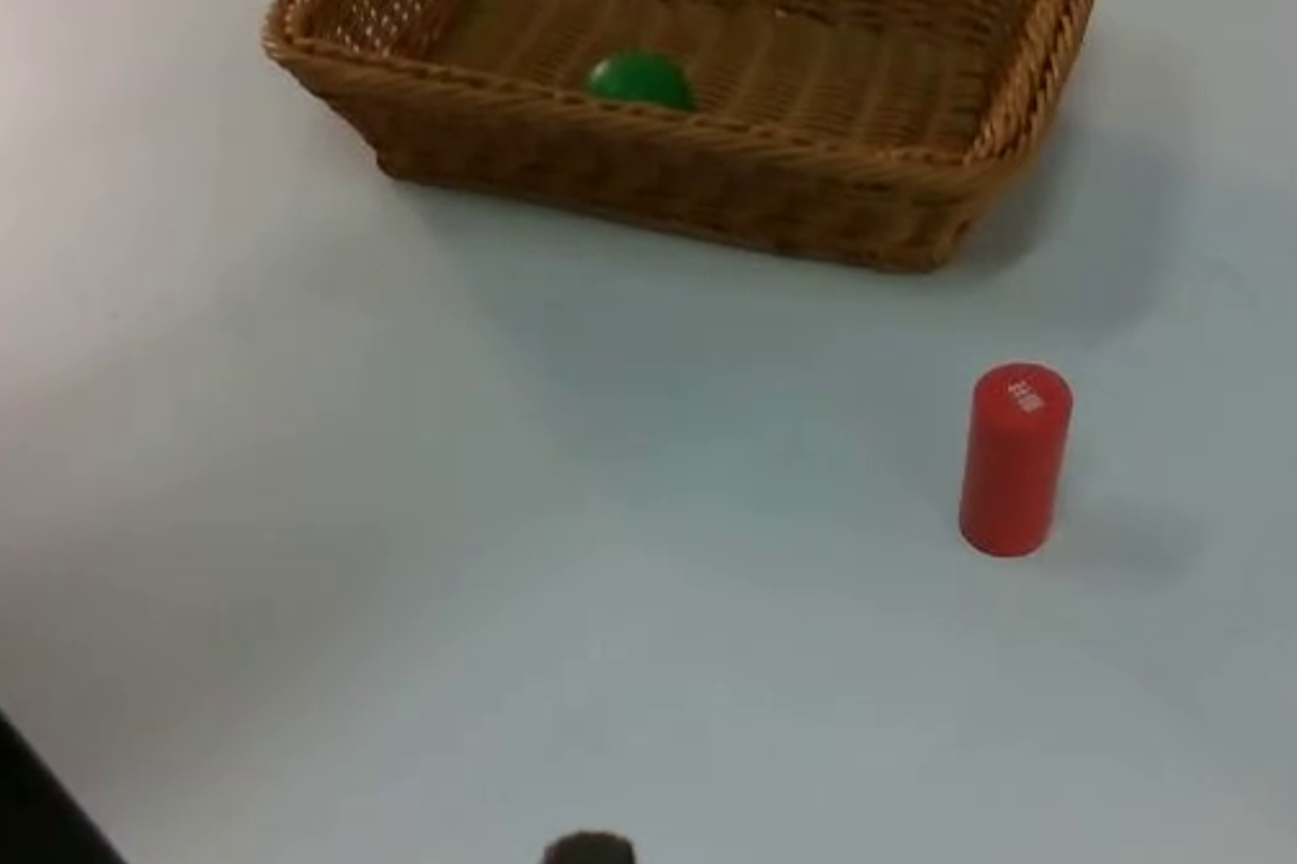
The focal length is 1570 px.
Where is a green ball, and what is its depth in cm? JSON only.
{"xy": [625, 76], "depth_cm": 59.6}
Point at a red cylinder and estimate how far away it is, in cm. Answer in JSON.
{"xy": [1022, 398], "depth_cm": 46.3}
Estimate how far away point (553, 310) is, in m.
0.586
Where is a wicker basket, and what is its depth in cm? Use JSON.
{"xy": [877, 37], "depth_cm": 67.5}
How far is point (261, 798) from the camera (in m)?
0.456
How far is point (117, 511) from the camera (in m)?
0.529
